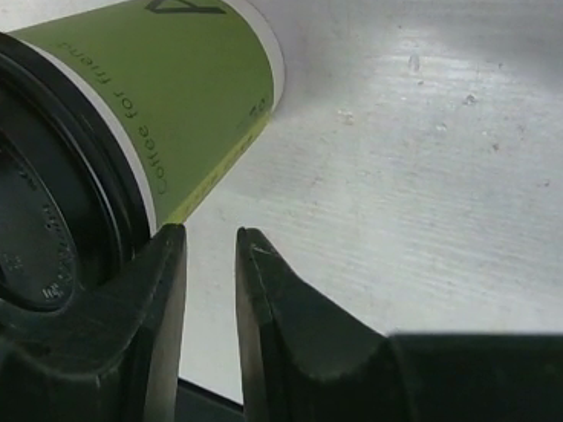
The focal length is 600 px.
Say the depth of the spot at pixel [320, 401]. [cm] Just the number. 4.8
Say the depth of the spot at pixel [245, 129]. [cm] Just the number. 19.6
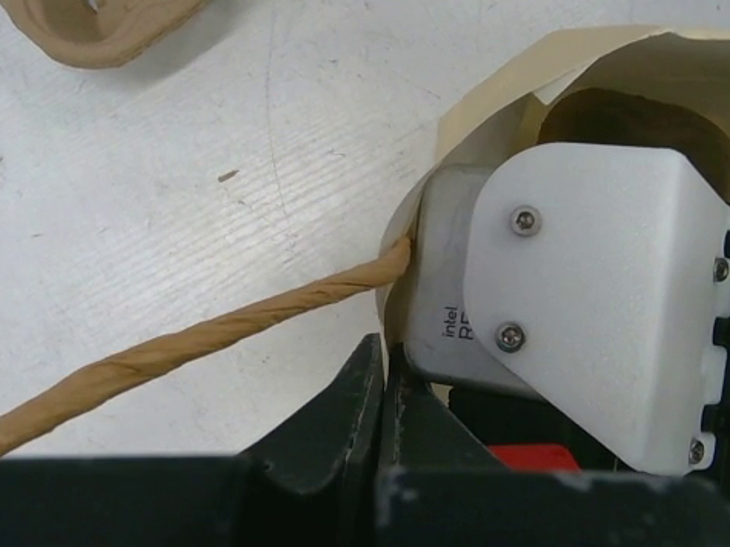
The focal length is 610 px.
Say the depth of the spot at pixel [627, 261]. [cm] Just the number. 9.4
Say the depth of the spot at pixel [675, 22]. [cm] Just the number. 36.3
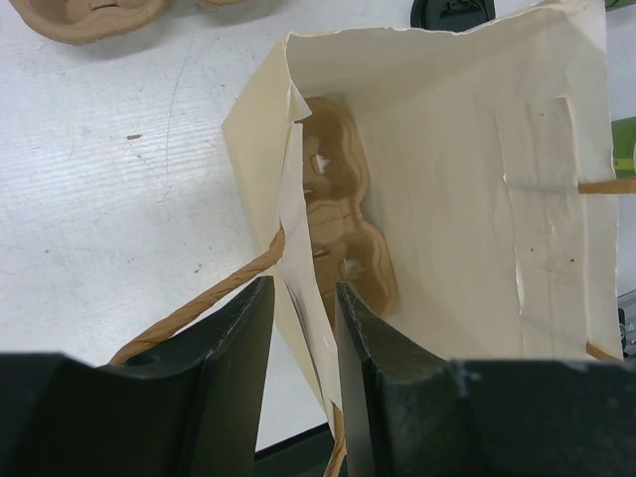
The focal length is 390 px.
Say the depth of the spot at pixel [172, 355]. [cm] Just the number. 7.6
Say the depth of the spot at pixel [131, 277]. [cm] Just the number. 35.8
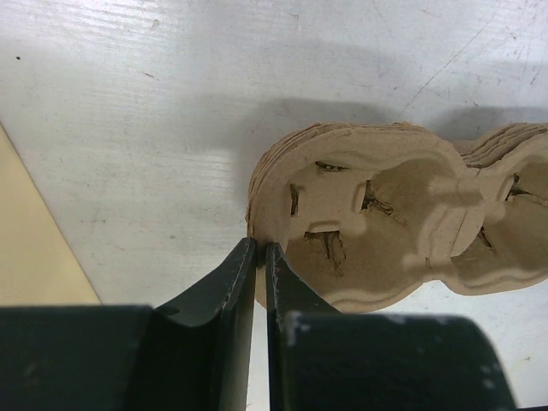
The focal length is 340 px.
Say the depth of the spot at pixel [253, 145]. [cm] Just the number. 19.9
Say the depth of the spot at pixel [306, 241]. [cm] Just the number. 19.5
